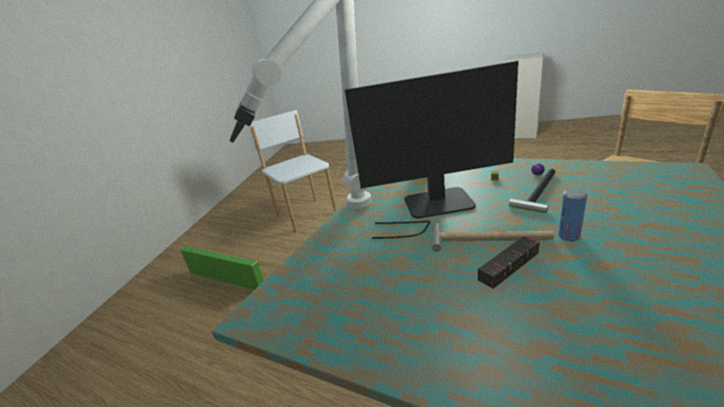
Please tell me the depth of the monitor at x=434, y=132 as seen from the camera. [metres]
1.113

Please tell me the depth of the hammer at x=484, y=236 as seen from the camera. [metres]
0.982

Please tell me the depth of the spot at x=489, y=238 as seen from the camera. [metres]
0.980

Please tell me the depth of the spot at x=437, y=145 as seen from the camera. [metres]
1.134

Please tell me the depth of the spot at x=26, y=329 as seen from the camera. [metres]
1.927

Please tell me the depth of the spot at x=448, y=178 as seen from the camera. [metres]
1.399

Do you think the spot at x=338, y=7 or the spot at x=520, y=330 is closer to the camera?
spot at x=520, y=330

